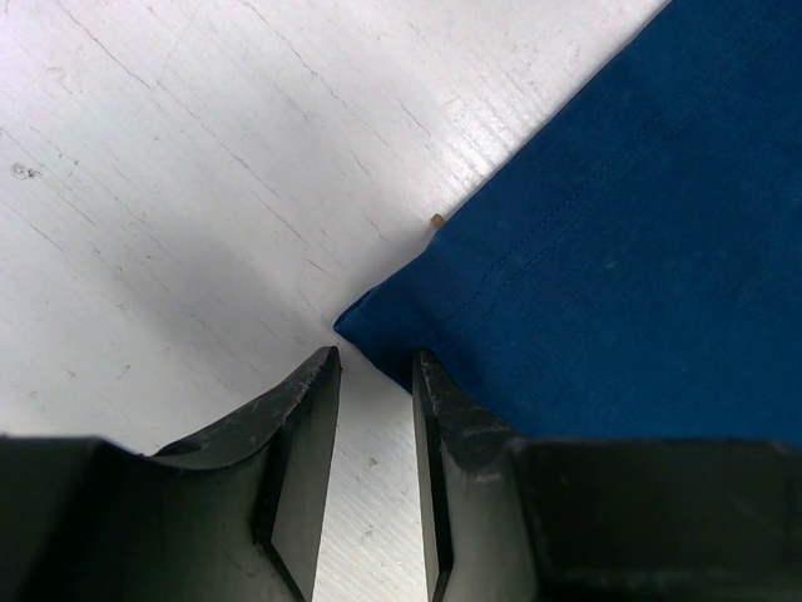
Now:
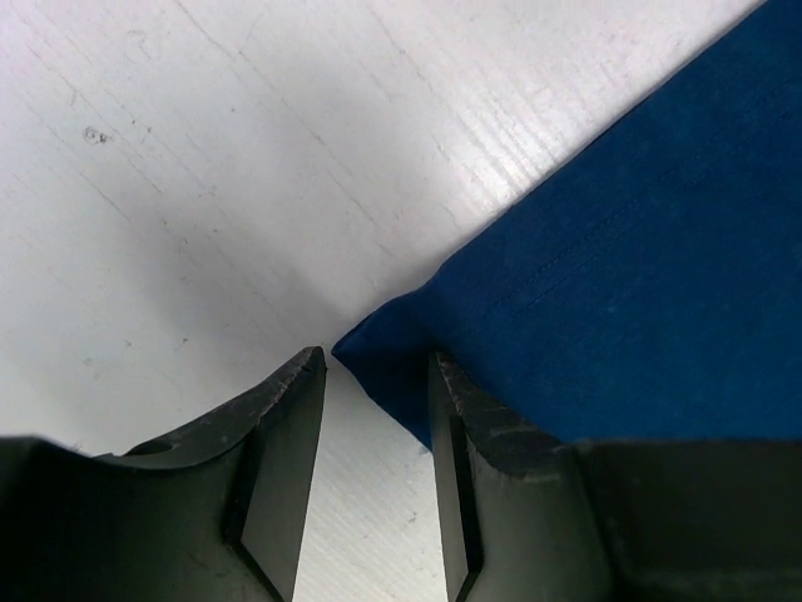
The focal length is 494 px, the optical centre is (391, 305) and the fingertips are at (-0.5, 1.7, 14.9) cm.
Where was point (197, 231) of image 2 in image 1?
[131, 258]
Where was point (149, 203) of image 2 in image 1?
[82, 234]
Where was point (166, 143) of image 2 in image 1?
[93, 175]
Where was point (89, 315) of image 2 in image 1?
[32, 347]
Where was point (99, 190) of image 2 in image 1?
[31, 224]
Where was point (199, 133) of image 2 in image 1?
[125, 163]
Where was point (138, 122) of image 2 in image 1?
[65, 155]
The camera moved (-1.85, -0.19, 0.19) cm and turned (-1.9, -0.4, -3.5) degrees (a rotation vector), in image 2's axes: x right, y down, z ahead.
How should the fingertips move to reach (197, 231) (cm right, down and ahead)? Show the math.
Match in image 1: (131, 258)
Lens distortion: small
Without the rotation = (131, 258) rotated by (1.9, 0.4, 3.5) degrees = (138, 226)
Shift in x = 138 − 197 = -59 px
Pixels from centre = 138 − 391 = -253 px
Depth = (focal length × move right − pixels from centre × move ahead) / shift = (494 × (-1.85) − (-253) × 0.19) / (-59) = (-913.9 − (-48.07)) / (-59) = -865.83 / (-59) = 14.7 cm
Right of the camera = (x − centre x) × depth / focal length = (197 − 391) × 14.7 / 494 = -5.8 cm
Down from the camera = (y − centre y) × depth / focal length = (231 − 305) × 14.7 / 494 = -2.2 cm
From the fingertips = (right, down, depth) − fingertips = (-5.8, -2.2, 14.7) − (-0.5, 1.7, 14.9) = (-5.3, -3.9, -0.2) cm
Between the fingers? no
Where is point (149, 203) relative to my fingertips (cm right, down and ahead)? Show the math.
Match in image 1: (82, 234)
Lens distortion: small
Without the rotation = (82, 234) rotated by (1.9, 0.4, 3.5) degrees = (90, 199)
Shift in x = 90 − 149 = -59 px
Pixels from centre = 90 − 391 = -301 px
Depth = (focal length × move right − pixels from centre × move ahead) / shift = (494 × (-1.85) − (-301) × 0.19) / (-59) = (-913.9 − (-57.19)) / (-59) = -856.71 / (-59) = 14.5 cm
Right of the camera = (x − centre x) × depth / focal length = (149 − 391) × 14.5 / 494 = -7.1 cm
Down from the camera = (y − centre y) × depth / focal length = (203 − 305) × 14.5 / 494 = -3.0 cm
From the fingertips = (right, down, depth) − fingertips = (-7.1, -3.0, 14.5) − (-0.5, 1.7, 14.9) = (-6.6, -4.7, -0.4) cm
Between the fingers? no
